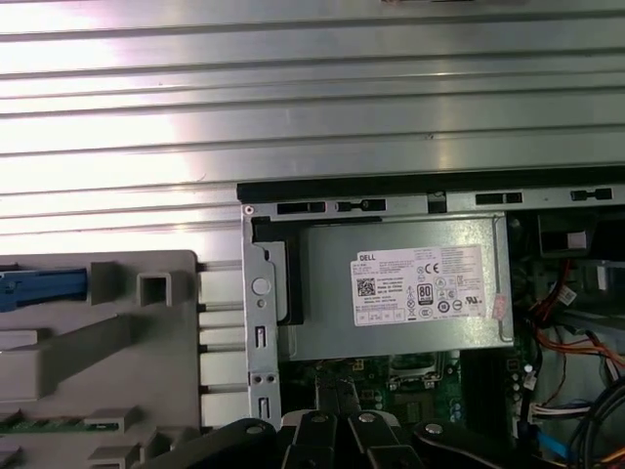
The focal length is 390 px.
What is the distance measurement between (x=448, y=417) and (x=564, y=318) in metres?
0.137

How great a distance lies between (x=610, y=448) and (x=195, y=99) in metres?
0.522

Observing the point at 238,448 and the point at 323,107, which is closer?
the point at 238,448

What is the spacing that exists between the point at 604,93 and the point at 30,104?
57.5 centimetres

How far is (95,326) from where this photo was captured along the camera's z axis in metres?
0.309

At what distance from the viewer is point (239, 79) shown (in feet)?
1.254

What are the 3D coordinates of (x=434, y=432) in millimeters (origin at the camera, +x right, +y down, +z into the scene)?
(33, 52, 103)

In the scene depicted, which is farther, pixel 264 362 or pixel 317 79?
pixel 317 79

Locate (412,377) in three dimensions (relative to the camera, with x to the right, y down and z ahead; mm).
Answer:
(92, 127, 353)

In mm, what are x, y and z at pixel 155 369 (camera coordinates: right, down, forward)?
(-150, 125, 366)

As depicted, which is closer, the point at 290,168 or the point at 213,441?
the point at 213,441

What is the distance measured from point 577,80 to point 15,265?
584mm

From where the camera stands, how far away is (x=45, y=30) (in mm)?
380

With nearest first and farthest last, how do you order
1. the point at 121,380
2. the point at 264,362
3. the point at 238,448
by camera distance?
1. the point at 238,448
2. the point at 264,362
3. the point at 121,380

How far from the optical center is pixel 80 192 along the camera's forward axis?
376mm

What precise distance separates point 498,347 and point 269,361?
0.132 metres

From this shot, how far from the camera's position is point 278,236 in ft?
0.688

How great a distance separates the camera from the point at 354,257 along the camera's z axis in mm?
221

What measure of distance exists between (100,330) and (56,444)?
0.473 ft

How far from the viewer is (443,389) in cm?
35.7

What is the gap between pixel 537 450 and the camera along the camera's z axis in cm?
33.9

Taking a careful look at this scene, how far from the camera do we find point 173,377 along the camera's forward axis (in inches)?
14.40

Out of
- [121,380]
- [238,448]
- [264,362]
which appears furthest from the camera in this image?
[121,380]
